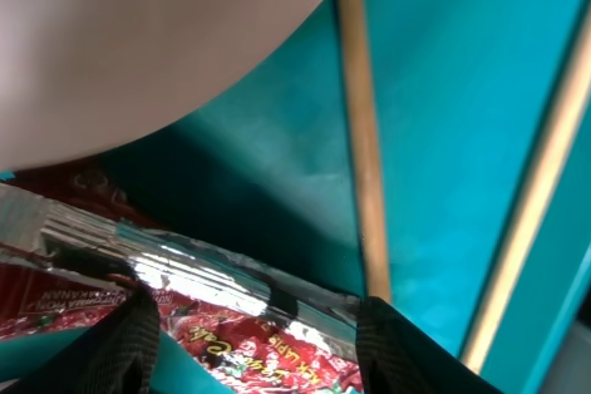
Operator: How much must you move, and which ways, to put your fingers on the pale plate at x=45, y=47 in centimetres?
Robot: left: 4.4 cm, up: 5.7 cm and forward: 1.7 cm
